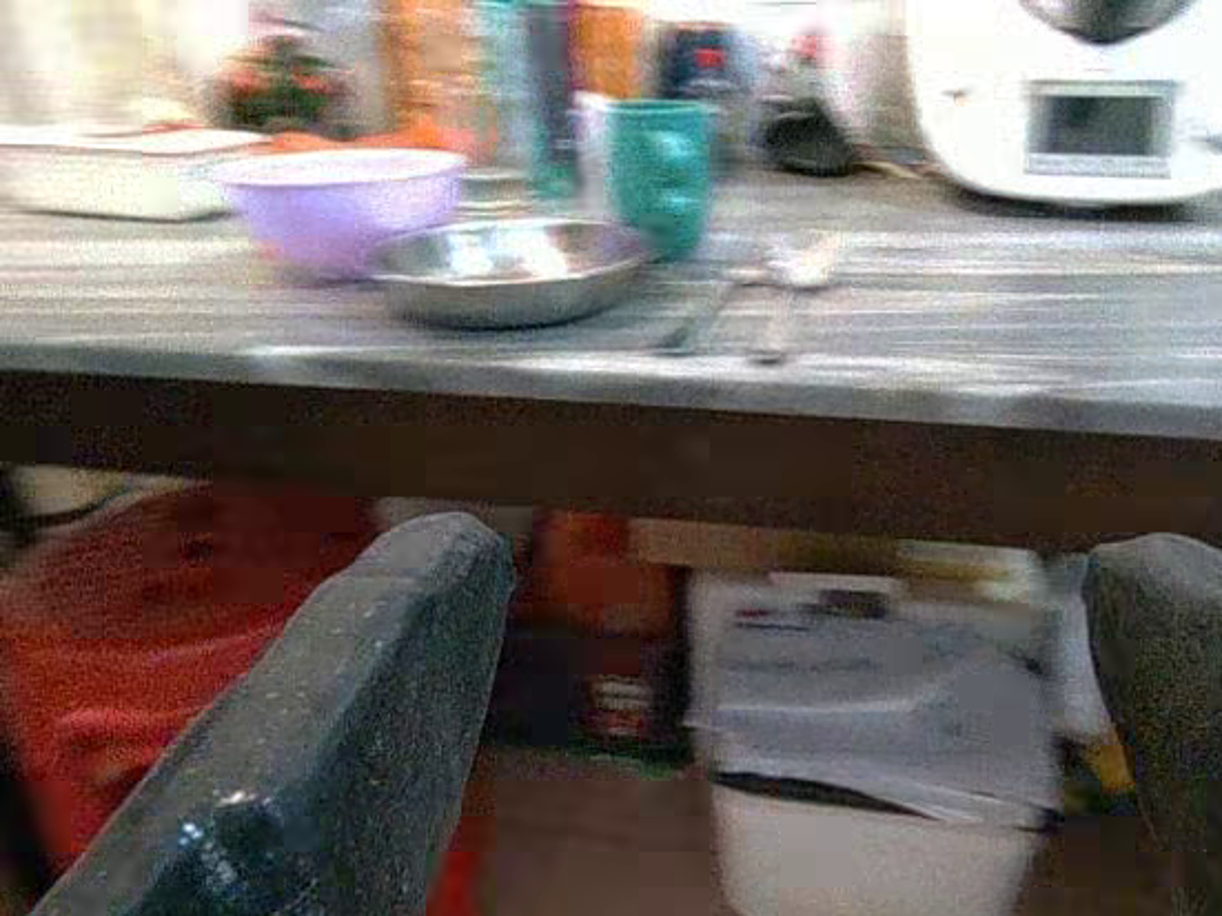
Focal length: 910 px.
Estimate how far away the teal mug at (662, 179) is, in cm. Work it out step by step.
Physical size ≈ 6.2 cm
Edge pixels: (608, 179), (710, 179)
Apparent size = 710 - 608 = 102 px
Distance from the camera = focal length * physical size / apparent size = 910 * 6.2 / 102 = 55.3 cm
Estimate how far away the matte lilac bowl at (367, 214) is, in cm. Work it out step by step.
Physical size ≈ 11.9 cm
Edge pixels: (240, 214), (455, 214)
Apparent size = 455 - 240 = 215 px
Distance from the camera = focal length * physical size / apparent size = 910 * 11.9 / 215 = 50.4 cm
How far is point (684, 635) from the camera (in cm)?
111.0
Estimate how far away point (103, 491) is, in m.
0.883
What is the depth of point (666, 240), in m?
0.550
